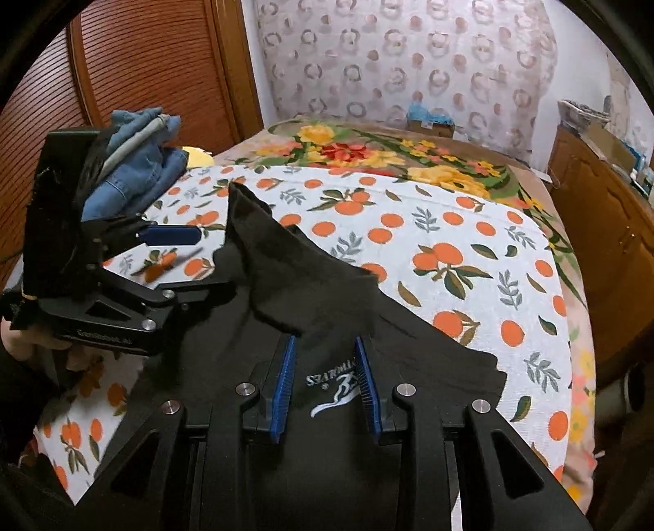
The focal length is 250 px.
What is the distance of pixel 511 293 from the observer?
16.5cm

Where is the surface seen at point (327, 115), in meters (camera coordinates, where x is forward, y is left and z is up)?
(1.761, -0.024, 1.357)

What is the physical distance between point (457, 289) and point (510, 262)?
0.072 metres

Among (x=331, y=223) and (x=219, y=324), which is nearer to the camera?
(x=219, y=324)

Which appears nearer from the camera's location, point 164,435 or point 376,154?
point 164,435

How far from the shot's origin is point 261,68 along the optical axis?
5.147ft

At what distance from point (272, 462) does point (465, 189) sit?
2.956 feet

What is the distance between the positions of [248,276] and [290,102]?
87.64 inches

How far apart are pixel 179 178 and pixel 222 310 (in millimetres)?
321

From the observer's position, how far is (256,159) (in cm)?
87.8

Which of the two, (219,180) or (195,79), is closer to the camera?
(219,180)

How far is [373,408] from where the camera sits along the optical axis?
73mm

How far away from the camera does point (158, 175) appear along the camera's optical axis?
290mm

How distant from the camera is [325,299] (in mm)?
161

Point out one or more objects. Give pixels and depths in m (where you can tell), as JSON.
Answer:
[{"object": "pants", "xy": [310, 286], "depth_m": 0.167}, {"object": "wooden slatted door", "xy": [142, 73]}, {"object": "white logo", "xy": [340, 393], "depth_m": 0.126}]

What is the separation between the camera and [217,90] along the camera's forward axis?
890 mm

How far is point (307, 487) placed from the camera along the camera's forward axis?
0.095 metres

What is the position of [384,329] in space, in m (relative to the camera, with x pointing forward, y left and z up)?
(0.151, -0.036, -0.028)
